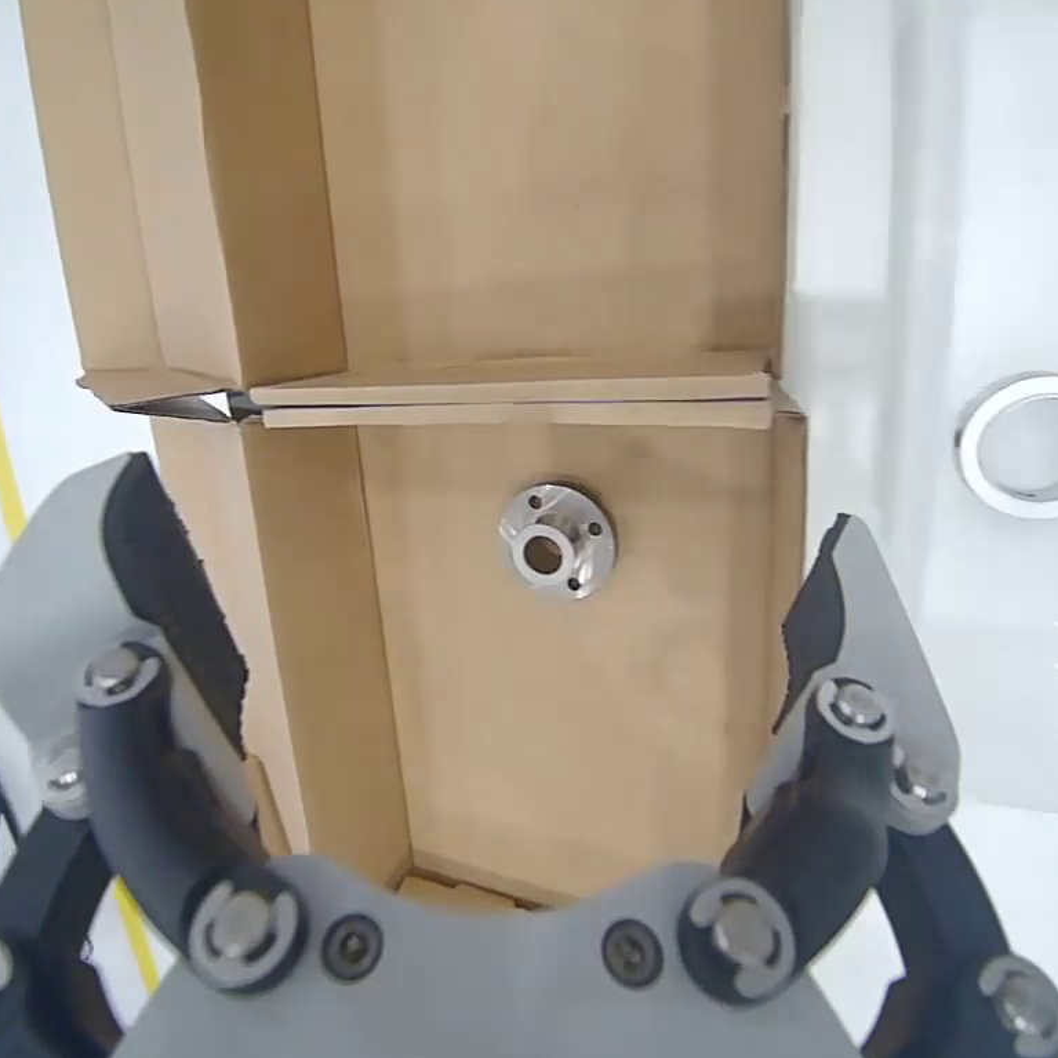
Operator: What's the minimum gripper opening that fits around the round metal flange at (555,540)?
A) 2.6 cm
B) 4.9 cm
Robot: B)
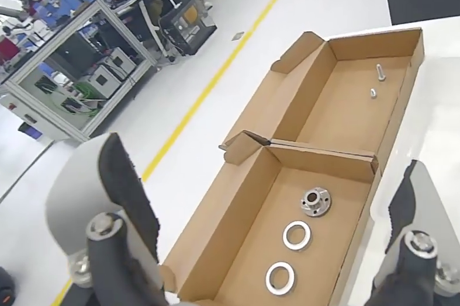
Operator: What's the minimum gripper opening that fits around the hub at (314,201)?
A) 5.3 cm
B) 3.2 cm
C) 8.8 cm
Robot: A)
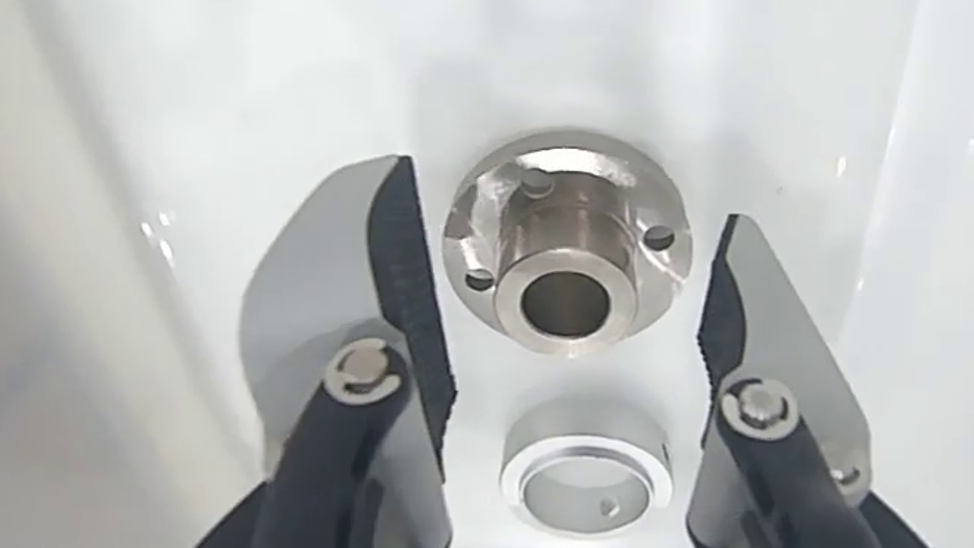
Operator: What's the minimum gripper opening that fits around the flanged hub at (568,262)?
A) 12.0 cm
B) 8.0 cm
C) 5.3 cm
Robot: C)
